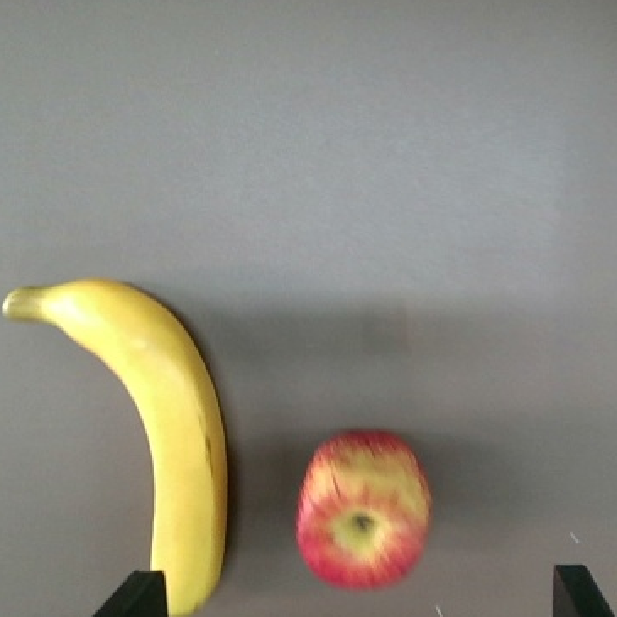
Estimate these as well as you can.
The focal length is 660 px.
Lateral shift needed to align the end effector with the banana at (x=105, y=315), in centimetres? Answer in JSON. Count right as positive.
=> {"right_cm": -13.8}
What's the distance between the gripper's fingertips and the apple, in centimetres? Answer in JSON.
=> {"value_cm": 14.4}
Gripper-frame vertical error to the banana, in centimetres? Answer in JSON. Positive means up.
=> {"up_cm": 5.8}
Along the approach axis only, how far from the fingertips to the banana, in centimetres? Answer in JSON.
=> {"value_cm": 16.2}
